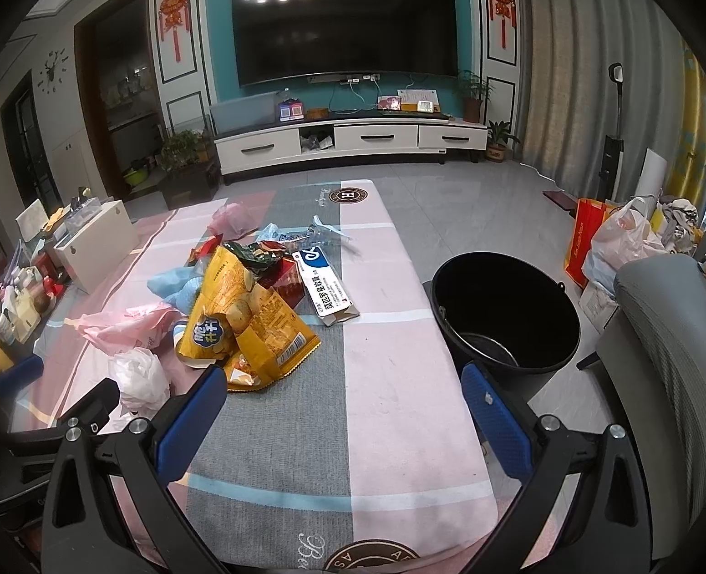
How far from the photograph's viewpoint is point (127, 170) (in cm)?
215.6

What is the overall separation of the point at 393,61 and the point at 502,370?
84.91 inches

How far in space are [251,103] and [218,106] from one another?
9.24 inches

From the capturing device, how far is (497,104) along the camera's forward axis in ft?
5.926

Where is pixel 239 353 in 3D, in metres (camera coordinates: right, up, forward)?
(-0.108, -0.063, 0.248)

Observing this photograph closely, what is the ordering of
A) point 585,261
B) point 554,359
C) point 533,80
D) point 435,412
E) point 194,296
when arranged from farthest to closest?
point 533,80, point 585,261, point 554,359, point 194,296, point 435,412

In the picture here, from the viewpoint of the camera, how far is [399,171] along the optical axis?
5.832 feet

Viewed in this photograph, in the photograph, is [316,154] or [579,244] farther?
[316,154]

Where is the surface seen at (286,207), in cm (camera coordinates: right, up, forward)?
(-13.4, 16.2, 54.3)

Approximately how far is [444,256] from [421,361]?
86.4cm

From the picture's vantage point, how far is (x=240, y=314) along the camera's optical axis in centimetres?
22.0

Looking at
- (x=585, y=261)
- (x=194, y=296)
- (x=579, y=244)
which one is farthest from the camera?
(x=579, y=244)

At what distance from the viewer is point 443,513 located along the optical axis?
162 millimetres

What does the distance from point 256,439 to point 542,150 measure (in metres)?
2.677

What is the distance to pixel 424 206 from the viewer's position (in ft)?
4.552

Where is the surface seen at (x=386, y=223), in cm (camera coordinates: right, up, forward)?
(5.9, 11.1, 47.9)

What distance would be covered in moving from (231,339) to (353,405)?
12.8 cm

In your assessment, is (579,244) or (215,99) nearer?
(579,244)

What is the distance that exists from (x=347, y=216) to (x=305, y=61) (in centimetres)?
177.8

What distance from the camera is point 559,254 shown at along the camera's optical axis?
106.9 centimetres

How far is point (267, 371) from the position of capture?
24.4 cm

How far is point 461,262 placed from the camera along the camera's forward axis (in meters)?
0.388

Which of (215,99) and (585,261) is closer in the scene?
(585,261)
